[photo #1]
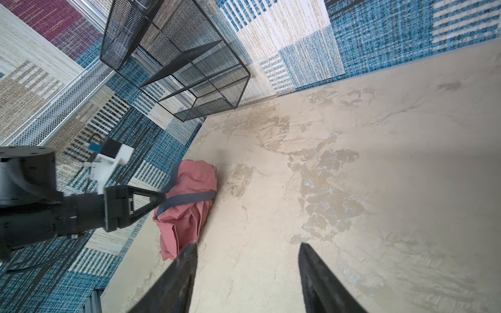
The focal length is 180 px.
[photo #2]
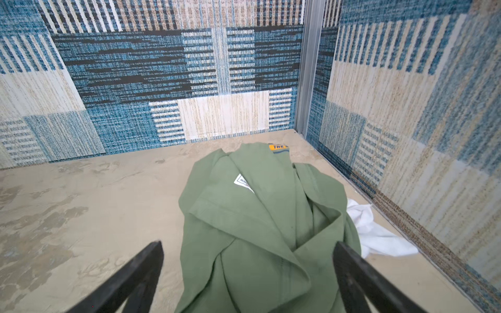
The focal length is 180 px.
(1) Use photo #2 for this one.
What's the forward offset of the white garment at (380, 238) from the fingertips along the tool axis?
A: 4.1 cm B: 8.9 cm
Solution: B
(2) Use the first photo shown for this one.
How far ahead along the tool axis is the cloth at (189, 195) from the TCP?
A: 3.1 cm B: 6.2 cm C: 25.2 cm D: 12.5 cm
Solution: C
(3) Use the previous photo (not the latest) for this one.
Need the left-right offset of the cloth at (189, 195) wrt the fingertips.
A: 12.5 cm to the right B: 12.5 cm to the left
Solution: B
